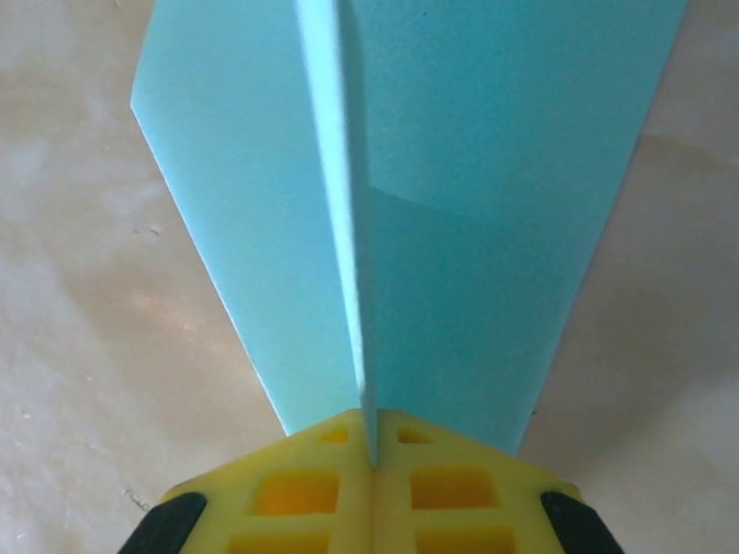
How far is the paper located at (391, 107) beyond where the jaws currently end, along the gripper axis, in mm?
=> 30 millimetres from the fingertips.
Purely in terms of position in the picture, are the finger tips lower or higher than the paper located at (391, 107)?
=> The finger tips are lower in the picture.
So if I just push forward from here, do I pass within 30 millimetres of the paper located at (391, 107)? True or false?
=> false
